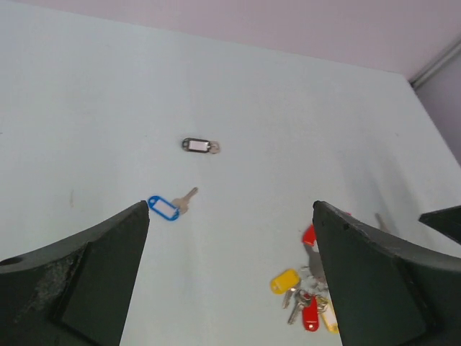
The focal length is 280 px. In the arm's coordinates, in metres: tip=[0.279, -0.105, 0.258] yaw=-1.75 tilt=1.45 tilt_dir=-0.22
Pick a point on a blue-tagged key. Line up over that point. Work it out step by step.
Blue-tagged key: pixel (159, 205)
Where the gripper would land: (169, 290)
Error right in the picture ≈ -0.027 m
Error up in the picture ≈ 0.111 m
Picture right, in the arm's axes = (cos(yaw), sin(yaw)) = (cos(-1.75), sin(-1.75)) = (-0.178, -0.984)
Picture up, in the arm's axes = (-sin(yaw), cos(yaw)) = (0.984, -0.178)
Move = error right · picture right + error up · picture up = -0.027 · (-0.178, -0.984) + 0.111 · (0.984, -0.178) = (0.114, 0.007) m
Target = tip + move = (0.279, -0.105) + (0.114, 0.007) = (0.393, -0.098) m
Length of the move = √(0.114² + 0.007²) = 0.114 m
Lined up already (within 0.02 m)? 0.114 ≥ 0.02, so no
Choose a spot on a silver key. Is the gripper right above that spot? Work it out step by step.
Silver key: pixel (303, 302)
Where the gripper would land: (169, 290)
Error right in the picture ≈ 0.190 m
Error up in the picture ≈ -0.006 m
Picture right, in the arm's axes = (cos(yaw), sin(yaw)) = (cos(-1.75), sin(-1.75)) = (-0.178, -0.984)
Picture up, in the arm's axes = (-sin(yaw), cos(yaw)) = (0.984, -0.178)
Move = error right · picture right + error up · picture up = 0.190 · (-0.178, -0.984) + (-0.006) · (0.984, -0.178) = (-0.040, -0.186) m
Target = tip + move = (0.279, -0.105) + (-0.040, -0.186) = (0.239, -0.291) m
Length of the move = √((-0.040)² + (-0.186)²) = 0.190 m
Lined up (within 0.02 m)? 0.190 ≥ 0.02, so no
